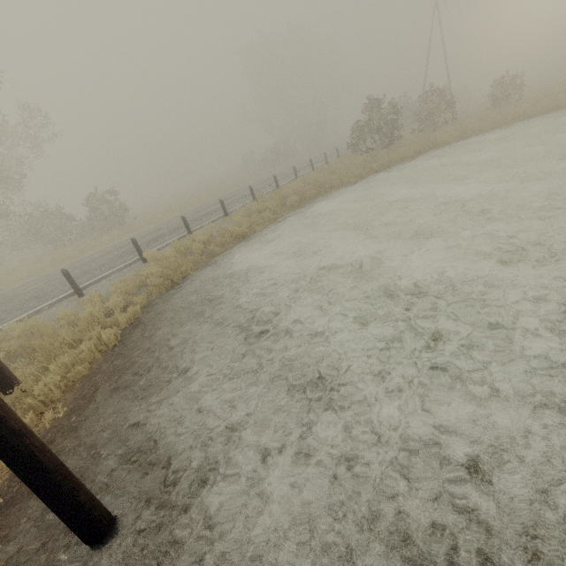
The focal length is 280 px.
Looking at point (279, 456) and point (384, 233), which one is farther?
point (384, 233)

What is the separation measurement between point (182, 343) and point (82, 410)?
73.1 inches

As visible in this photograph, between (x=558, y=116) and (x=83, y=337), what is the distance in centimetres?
2428

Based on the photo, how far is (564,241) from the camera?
17.4 feet

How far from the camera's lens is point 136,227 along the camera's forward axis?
21578mm

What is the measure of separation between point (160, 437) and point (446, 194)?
10540 mm

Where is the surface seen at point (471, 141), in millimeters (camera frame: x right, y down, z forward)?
(10779, -8053, 16156)

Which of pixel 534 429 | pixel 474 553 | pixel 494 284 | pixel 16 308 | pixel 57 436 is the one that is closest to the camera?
pixel 474 553

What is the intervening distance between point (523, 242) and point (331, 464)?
227 inches

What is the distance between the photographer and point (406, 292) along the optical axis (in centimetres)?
523

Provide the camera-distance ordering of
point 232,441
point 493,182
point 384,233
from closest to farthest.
point 232,441
point 384,233
point 493,182

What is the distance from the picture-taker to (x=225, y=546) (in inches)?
99.1

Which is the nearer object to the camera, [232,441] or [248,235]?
[232,441]

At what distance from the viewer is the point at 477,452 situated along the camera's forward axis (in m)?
2.67

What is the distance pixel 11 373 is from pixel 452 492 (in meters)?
6.77

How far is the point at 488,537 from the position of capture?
2.15m

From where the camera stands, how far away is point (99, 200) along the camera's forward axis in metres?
22.2

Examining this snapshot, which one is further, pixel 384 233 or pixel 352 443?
pixel 384 233

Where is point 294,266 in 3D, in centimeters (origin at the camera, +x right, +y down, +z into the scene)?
(32, -44, 760)

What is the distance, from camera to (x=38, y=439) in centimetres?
267

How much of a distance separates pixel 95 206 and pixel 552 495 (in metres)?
26.9

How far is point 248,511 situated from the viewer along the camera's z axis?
8.93 feet
